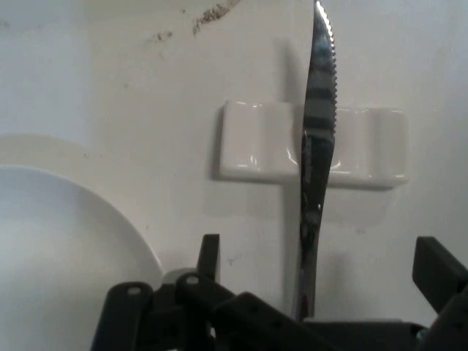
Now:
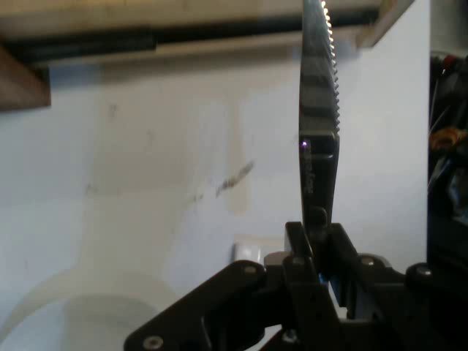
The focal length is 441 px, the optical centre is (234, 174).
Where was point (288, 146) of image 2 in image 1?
out of view
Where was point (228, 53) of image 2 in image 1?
out of view
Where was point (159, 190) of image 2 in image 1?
[104, 24]
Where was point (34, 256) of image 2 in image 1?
out of view
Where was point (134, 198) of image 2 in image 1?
[65, 36]
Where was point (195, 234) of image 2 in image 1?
[162, 91]
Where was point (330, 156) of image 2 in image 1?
moved
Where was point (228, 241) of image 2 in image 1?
[213, 102]
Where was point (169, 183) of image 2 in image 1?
[119, 13]
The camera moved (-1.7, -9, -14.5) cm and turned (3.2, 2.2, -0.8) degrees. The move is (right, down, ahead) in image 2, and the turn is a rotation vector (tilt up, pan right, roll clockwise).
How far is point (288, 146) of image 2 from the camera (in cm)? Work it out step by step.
Match in image 1: out of view, so can't triangulate
Depth ~ 42.5 cm
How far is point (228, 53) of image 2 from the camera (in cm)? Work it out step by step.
Match in image 1: out of view, so can't triangulate
Depth ~ 43.4 cm
